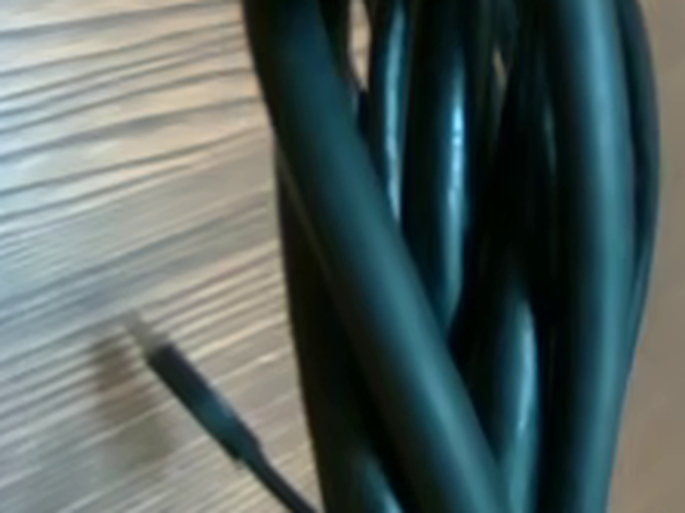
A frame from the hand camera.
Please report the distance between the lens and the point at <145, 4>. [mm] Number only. 302
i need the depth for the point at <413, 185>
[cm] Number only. 7.4
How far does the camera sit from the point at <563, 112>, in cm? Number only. 6.7
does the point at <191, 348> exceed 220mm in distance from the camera yes
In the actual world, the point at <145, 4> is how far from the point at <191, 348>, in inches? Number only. 4.0
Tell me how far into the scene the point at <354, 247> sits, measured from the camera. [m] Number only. 0.063
